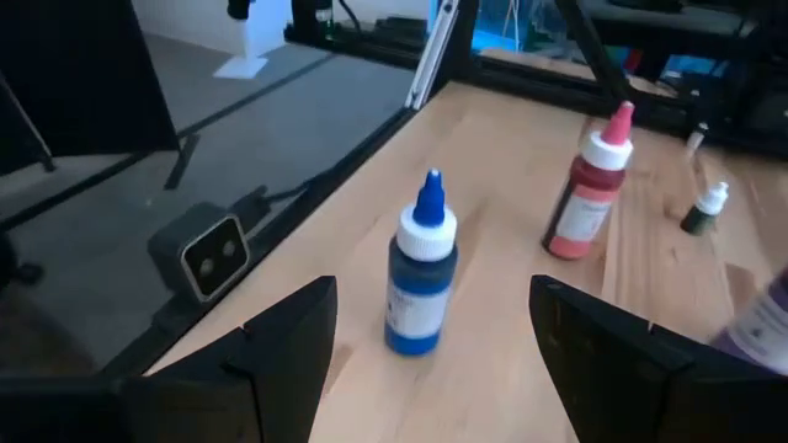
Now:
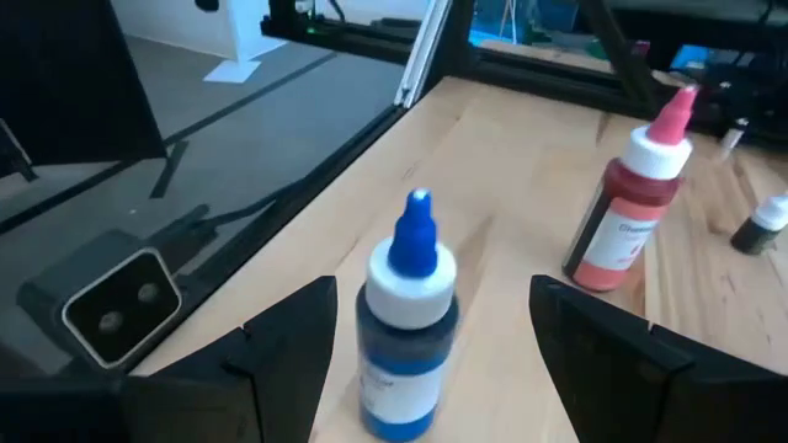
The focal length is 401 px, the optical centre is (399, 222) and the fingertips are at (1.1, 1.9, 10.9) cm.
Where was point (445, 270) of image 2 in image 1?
[449, 223]
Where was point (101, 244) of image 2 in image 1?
[198, 210]
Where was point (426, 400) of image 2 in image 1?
[434, 321]
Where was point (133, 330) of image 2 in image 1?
[220, 274]
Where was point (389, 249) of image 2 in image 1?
[414, 207]
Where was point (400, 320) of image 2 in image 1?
[418, 254]
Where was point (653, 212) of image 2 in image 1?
[607, 196]
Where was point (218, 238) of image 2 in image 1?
[270, 213]
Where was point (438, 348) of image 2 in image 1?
[444, 277]
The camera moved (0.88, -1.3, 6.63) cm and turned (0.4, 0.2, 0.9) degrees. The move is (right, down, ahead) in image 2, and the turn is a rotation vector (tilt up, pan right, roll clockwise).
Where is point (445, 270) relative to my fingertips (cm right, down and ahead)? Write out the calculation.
Same point in image 1: (449, 223)
Lens distortion: small
Corrected for the turn = (449, 223) rotated by (-0.4, -0.2, -0.9) degrees = (448, 225)
Disparity in y = 225 − 270 = -45 px
Pixels from centre = 225 − 222 = 3 px
Depth = (focal length × move down − pixels from centre × move ahead) ÷ disparity = (401 × (-1.3) − 3 × 6.63) ÷ (-45) = (-521.3 − 19.89) ÷ (-45) = -541.19 ÷ (-45) = 12.0 cm
Right of the camera = (x − centre x) × depth ÷ focal length = (445 − 399) × 12.0 ÷ 401 = 1.4 cm
Down from the camera = (y − centre y) × depth ÷ focal length = (270 − 222) × 12.0 ÷ 401 = 1.4 cm
From the fingertips = (right, down, depth) − fingertips = (1.4, 1.4, 12.0) − (1.1, 1.9, 10.9) = (0.3, -0.5, 1.1) cm
Would the fingertips close on that exact spot? maybe
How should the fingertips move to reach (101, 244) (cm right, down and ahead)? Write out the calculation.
Same point in image 1: (198, 210)
Lens distortion: small
Corrected for the turn = (198, 210) rotated by (-0.4, -0.2, -0.9) degrees = (196, 216)
Disparity in x = 196 − 101 = 95 px
Pixels from centre = 196 − 399 = -203 px
Depth = (focal length × move right − pixels from centre × move ahead) ÷ disparity = (401 × 0.88 − (-203) × 6.63) ÷ 95 = (352.88 − (-1345.89)) ÷ 95 = 1698.77 ÷ 95 = 17.9 cm
Right of the camera ≈ -13.5 cm
Down from the camera ≈ 1.0 cm
From the fingertips = (right, down, depth) − fingertips = (-13.5, 1.0, 17.9) − (1.1, 1.9, 10.9) = (-14.6, -0.9, 7.0) cm
Would the fingertips close on that exact spot? no
